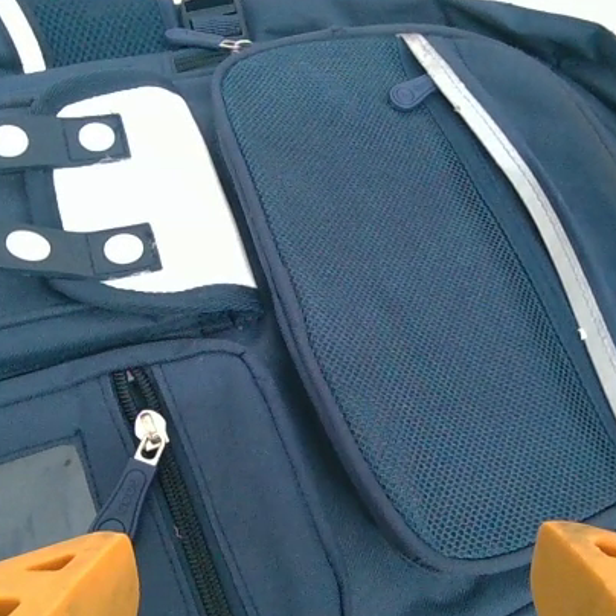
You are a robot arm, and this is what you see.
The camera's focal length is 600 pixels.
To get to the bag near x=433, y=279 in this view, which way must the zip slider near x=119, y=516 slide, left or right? right
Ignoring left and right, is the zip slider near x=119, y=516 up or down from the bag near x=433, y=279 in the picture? down
